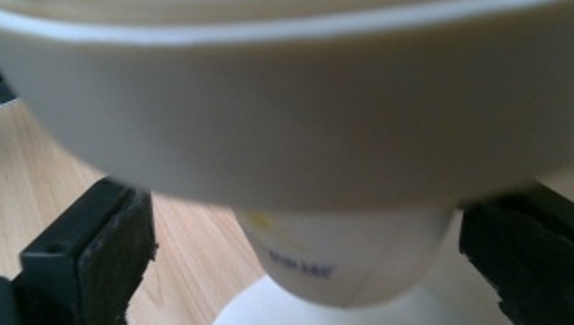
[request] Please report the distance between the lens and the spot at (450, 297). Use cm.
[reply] Roughly 18.7 cm.
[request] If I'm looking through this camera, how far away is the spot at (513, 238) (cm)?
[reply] 8.1 cm from the camera.
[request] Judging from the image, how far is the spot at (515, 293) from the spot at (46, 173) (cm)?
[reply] 31.1 cm or so.
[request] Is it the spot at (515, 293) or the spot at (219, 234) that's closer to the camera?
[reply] The spot at (515, 293) is closer to the camera.
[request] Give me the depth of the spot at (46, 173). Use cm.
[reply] Looks like 30.0 cm.
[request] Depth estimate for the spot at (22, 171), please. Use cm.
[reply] 30.5 cm.
